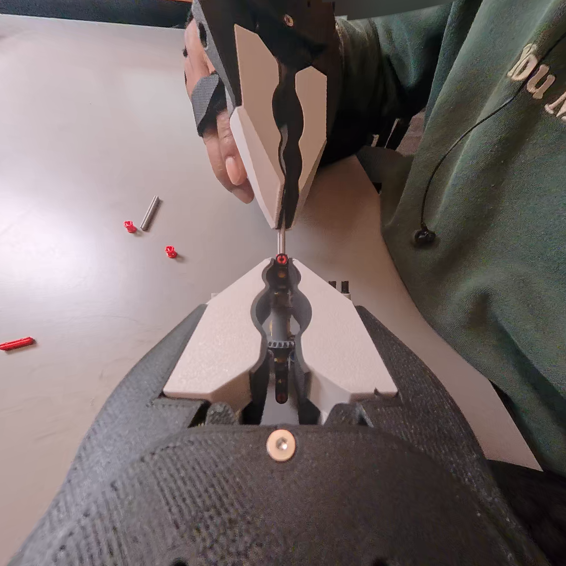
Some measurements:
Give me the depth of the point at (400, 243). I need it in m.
0.215 meters
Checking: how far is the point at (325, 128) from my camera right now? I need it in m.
0.153 meters
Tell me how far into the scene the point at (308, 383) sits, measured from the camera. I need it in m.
0.071 meters
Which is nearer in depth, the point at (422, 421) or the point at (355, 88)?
the point at (422, 421)
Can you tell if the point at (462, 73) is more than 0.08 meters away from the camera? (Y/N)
Y
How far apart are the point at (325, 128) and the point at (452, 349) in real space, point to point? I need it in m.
0.192 meters
